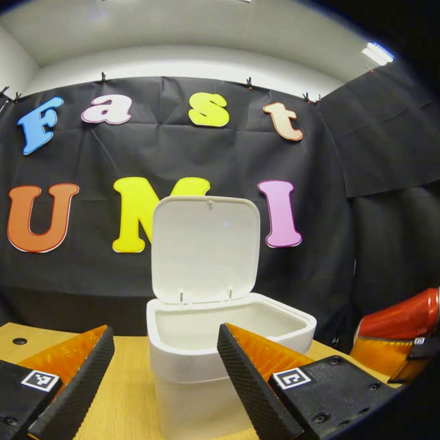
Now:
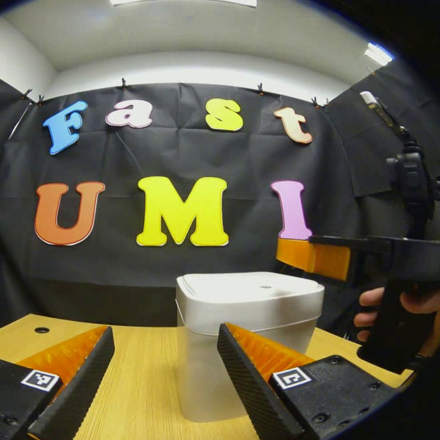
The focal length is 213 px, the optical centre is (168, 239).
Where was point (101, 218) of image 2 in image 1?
[76, 223]
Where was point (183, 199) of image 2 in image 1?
[162, 201]
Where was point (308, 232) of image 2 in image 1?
[297, 236]
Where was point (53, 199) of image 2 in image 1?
[26, 202]
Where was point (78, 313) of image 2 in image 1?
[55, 323]
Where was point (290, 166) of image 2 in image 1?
[278, 165]
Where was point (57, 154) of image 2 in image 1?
[30, 154]
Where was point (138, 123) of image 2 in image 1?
[116, 120]
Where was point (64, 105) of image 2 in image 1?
[40, 101]
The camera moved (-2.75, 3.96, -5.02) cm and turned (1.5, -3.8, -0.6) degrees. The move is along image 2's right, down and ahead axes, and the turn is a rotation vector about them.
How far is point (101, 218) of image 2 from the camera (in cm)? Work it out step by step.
Match in image 1: (76, 223)
Lens distortion: too large to triangulate
Estimated depth ≈ 71.6 cm
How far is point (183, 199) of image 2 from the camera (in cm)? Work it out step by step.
Match in image 1: (162, 201)
Lens distortion: too large to triangulate
Estimated depth ≈ 74.6 cm
